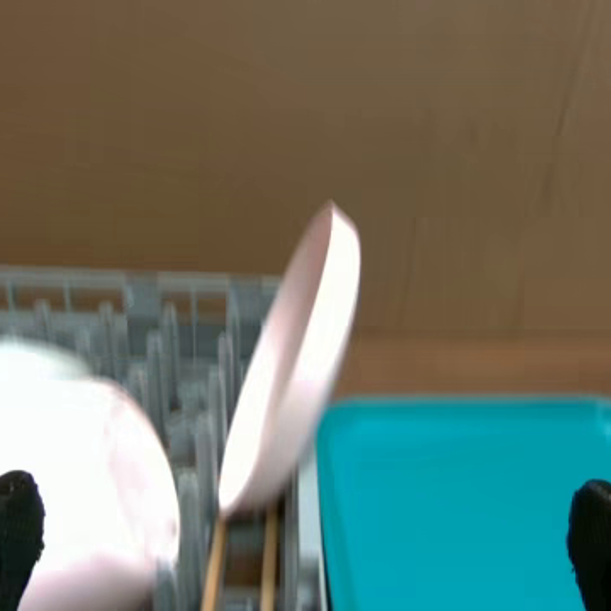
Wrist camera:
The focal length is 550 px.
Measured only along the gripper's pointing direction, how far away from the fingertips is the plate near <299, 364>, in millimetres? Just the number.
131

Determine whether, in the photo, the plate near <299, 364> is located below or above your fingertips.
above

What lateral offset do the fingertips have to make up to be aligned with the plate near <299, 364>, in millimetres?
4 left

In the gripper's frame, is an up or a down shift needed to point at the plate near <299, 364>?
down

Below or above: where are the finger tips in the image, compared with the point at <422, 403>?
below

